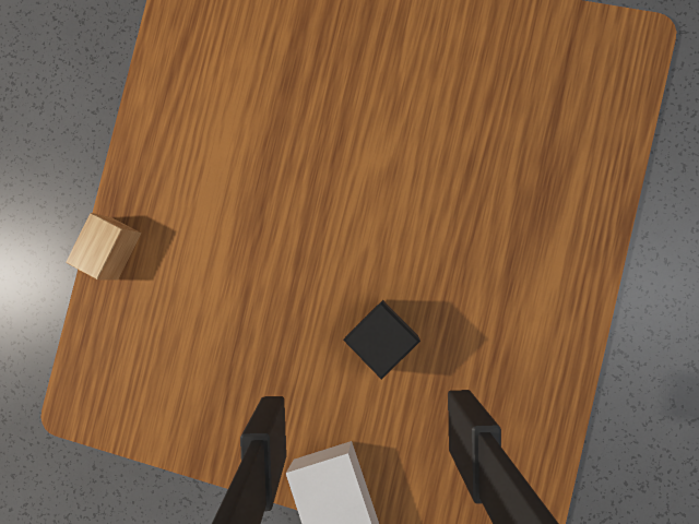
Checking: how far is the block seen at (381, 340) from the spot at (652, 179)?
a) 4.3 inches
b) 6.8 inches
b) 6.8 inches
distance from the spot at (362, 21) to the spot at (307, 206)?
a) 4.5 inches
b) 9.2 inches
a) 4.5 inches
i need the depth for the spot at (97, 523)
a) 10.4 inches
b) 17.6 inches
a) 10.4 inches
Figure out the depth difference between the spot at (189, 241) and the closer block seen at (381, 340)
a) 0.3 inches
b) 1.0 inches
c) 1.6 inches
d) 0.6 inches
c) 1.6 inches
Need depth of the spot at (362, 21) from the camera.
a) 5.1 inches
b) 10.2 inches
b) 10.2 inches
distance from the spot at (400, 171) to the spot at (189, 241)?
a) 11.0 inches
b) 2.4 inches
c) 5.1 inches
c) 5.1 inches
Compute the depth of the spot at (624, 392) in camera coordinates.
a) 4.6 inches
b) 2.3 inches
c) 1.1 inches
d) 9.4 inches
d) 9.4 inches
